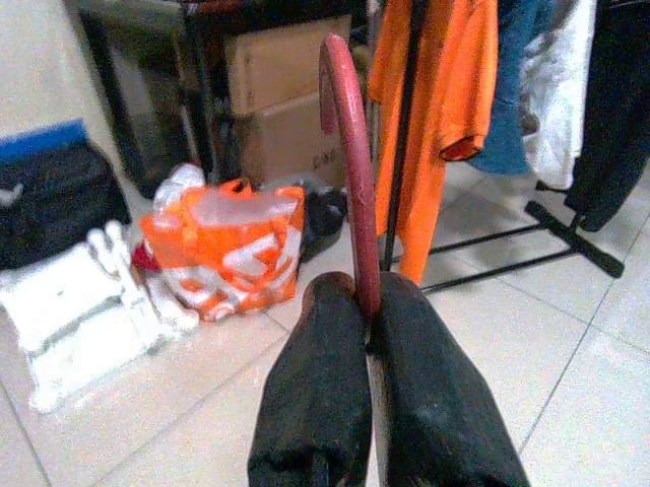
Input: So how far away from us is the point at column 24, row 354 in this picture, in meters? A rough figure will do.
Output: 0.90 m
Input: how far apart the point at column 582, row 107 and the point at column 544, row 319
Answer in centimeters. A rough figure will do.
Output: 53 cm
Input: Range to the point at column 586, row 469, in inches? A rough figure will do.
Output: 30 in
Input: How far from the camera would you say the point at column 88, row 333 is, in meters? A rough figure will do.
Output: 0.96 m
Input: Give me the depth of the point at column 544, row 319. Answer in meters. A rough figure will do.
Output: 1.05 m
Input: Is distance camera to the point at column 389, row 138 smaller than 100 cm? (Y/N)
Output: Y
